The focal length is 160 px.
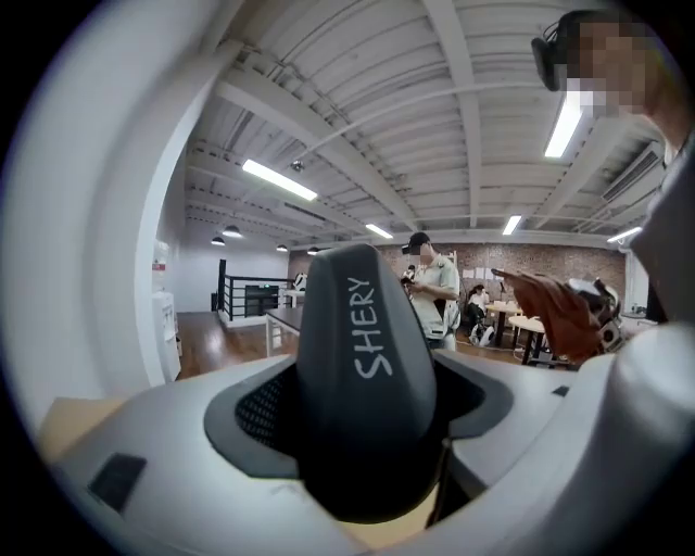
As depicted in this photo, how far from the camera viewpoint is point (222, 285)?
2852 millimetres

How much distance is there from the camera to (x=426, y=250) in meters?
1.201

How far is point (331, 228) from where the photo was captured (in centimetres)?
446.4

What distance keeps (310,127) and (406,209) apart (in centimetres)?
266.5

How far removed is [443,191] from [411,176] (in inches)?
30.00

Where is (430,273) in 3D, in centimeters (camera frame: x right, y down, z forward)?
(60.2, -3.1, 118.5)

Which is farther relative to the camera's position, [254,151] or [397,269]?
[397,269]

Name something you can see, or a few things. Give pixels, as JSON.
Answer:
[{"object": "case", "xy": [364, 380]}]

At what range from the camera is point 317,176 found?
8.065ft

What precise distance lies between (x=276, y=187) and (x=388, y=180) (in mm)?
2003

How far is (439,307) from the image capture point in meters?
1.162

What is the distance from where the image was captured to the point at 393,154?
190.2 cm

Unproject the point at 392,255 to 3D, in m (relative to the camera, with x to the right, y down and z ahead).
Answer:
(1.231, -0.654, 4.867)

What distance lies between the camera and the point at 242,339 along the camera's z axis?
2.099 meters

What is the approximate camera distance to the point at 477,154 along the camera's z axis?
4.333 ft

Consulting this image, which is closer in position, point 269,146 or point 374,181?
point 269,146

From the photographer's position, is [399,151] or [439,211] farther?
[439,211]

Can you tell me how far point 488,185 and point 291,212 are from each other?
3.859 meters
